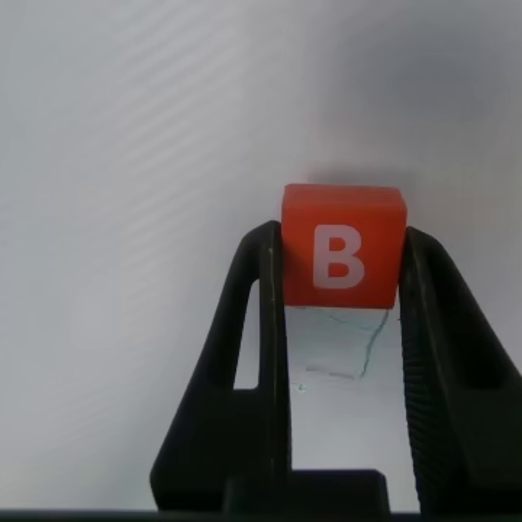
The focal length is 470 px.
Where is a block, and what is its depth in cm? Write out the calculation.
Position in the image: (342, 219)
Opposite edges: (340, 307), (345, 187)
Span in pixels = sqrt((345 - 340)**2 + (307 - 187)**2) = 120 px
Physical span ~ 3.1 cm
Depth = focal length * physical span / span in pixels = 470 * 3.1 / 120 = 12.1 cm
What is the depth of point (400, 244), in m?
0.113
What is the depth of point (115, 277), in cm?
17.1
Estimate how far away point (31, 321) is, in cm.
18.0
